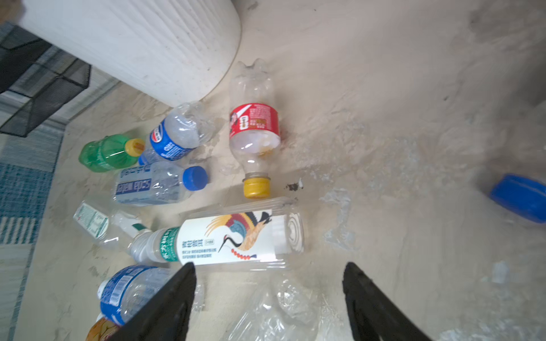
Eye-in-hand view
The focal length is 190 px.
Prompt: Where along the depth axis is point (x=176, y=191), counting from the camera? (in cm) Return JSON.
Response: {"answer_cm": 27.2}

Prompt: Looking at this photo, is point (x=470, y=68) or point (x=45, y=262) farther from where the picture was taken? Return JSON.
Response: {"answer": "point (x=45, y=262)"}

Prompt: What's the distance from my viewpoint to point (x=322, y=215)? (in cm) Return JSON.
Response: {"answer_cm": 20.7}

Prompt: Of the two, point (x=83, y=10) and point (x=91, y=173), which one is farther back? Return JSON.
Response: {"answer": "point (x=91, y=173)"}

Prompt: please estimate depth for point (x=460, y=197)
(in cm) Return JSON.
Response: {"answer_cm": 16.2}

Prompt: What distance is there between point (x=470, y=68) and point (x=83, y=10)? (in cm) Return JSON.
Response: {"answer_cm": 38.6}

